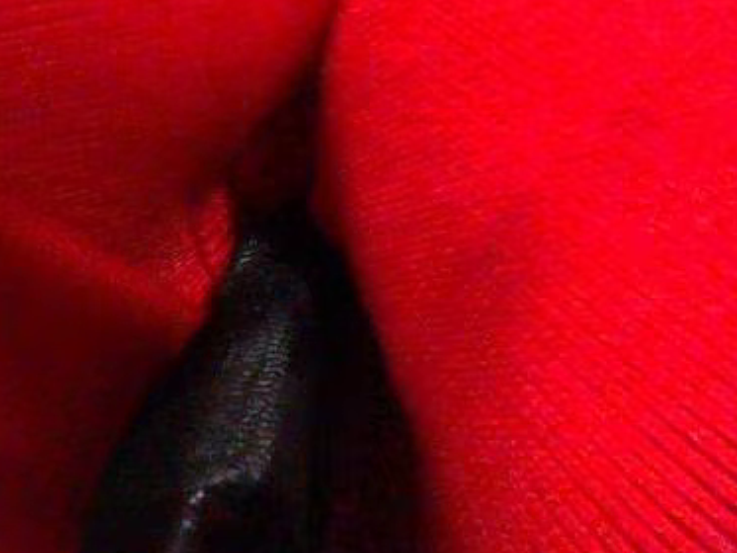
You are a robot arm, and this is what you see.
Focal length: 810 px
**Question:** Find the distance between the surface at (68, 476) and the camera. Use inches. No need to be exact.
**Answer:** The camera is 3 in from the surface at (68, 476).

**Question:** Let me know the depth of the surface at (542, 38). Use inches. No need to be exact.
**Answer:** Depth: 2 in.

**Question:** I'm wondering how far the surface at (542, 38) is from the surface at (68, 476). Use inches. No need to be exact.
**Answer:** About 2 in, straight-line.

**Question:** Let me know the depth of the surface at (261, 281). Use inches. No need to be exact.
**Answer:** The depth is 3 in.

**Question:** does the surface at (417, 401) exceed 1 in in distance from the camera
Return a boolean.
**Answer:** true

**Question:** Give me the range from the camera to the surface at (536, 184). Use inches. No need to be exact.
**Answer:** That's 2 in.

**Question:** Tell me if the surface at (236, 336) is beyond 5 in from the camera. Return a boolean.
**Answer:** false

